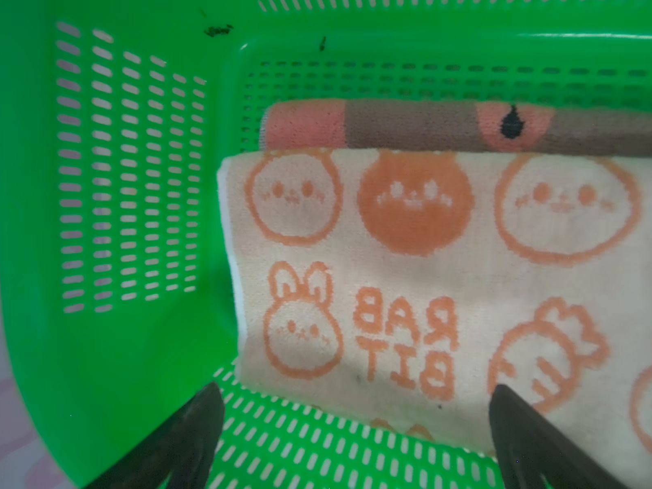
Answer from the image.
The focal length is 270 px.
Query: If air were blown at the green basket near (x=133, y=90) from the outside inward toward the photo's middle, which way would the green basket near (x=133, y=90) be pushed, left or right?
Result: right
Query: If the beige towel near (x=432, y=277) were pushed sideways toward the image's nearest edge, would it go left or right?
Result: right
